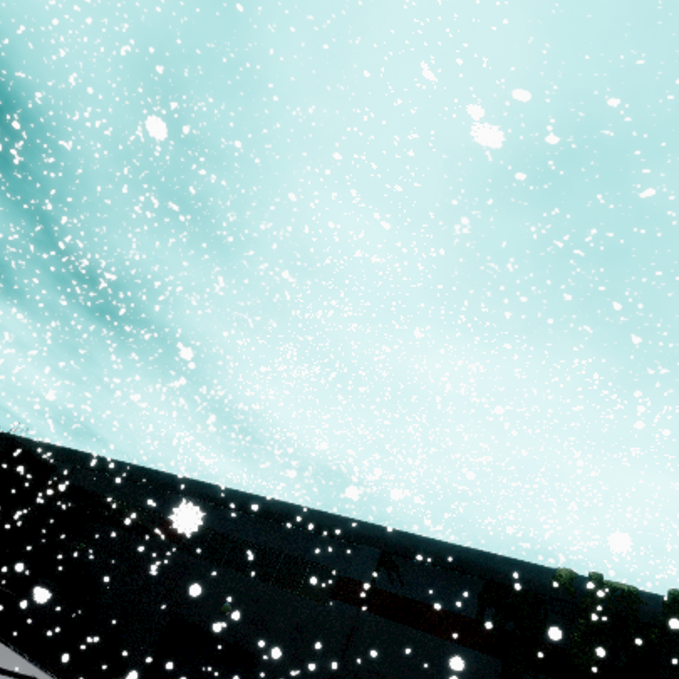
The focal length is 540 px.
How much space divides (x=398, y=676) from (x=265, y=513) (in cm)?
948

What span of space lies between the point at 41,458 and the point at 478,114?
25.0m

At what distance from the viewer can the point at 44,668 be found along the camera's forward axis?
23039 millimetres

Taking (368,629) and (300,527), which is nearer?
(368,629)

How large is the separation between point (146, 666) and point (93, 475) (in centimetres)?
1358

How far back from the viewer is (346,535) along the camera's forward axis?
860 inches

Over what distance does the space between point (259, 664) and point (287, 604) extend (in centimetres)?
253

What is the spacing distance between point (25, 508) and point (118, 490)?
299 inches

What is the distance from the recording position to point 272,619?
67.6ft

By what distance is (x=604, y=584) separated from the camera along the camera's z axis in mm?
16987

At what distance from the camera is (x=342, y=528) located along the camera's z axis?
72.6 ft

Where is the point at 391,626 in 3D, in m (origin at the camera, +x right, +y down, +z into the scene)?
(1.92, 10.90, 18.72)

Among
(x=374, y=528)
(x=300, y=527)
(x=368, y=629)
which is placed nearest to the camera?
(x=368, y=629)

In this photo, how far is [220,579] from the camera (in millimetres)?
22889

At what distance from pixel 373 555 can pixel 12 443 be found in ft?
54.5

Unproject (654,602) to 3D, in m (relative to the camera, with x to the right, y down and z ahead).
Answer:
(9.84, 8.44, 16.21)

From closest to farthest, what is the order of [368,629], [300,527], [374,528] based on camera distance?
[368,629], [374,528], [300,527]

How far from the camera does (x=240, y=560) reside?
76.5ft

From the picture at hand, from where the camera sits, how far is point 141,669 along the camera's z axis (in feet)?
69.4

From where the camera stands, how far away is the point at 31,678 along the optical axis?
65.5 ft

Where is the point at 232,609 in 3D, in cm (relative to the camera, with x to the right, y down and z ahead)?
(-470, 1196, 2161)

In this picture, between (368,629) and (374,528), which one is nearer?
(368,629)
